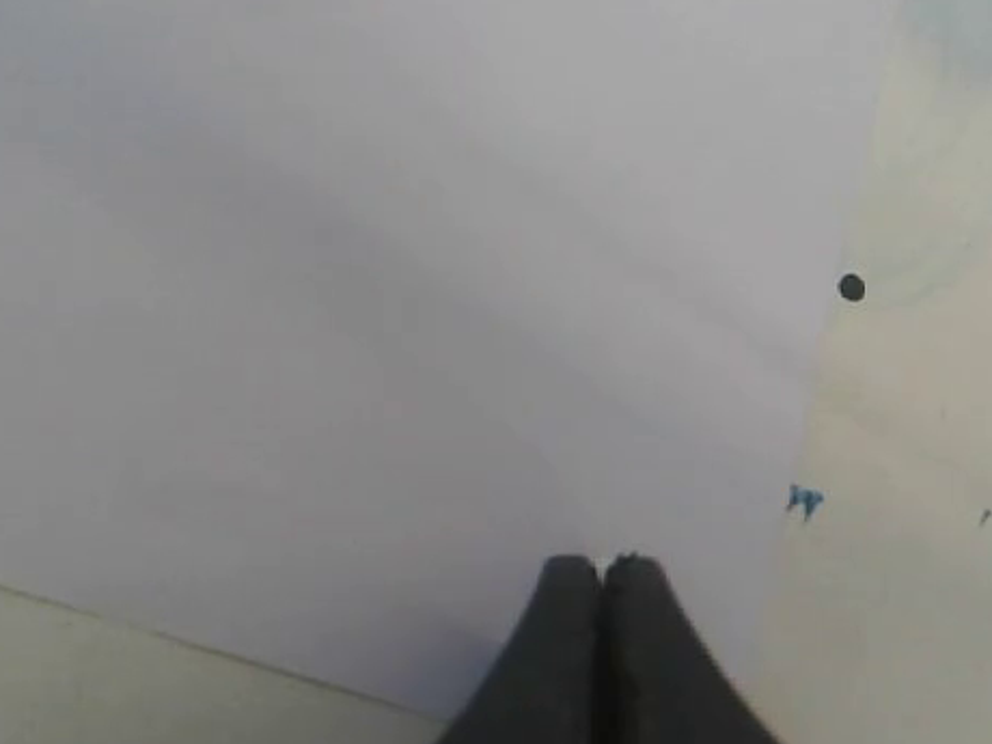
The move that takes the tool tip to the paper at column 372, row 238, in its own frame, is 0.03 metres to the left, 0.04 metres up and 0.03 metres forward.
